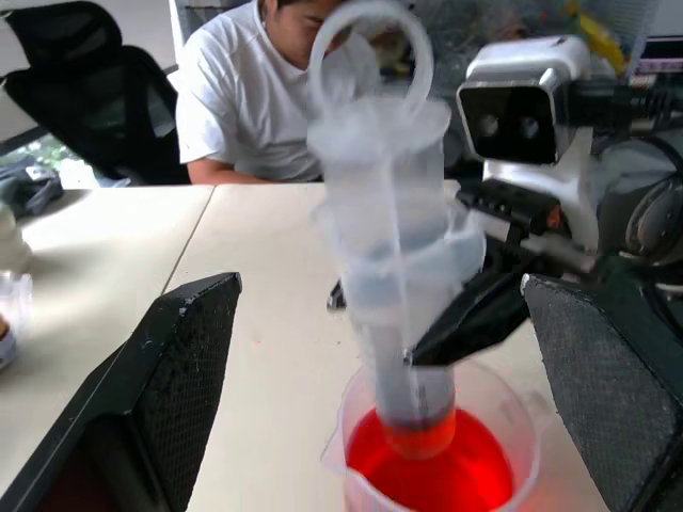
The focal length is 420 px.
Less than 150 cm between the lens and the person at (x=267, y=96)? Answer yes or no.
Yes
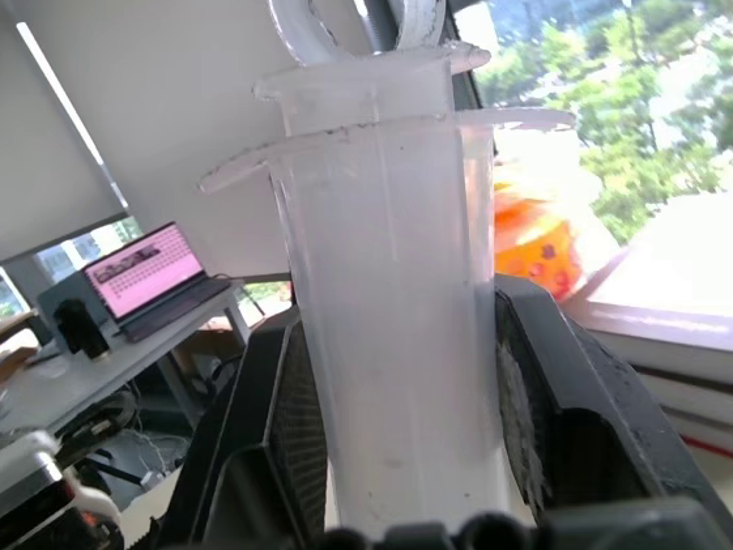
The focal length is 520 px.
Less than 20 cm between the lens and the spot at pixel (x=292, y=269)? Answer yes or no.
Yes
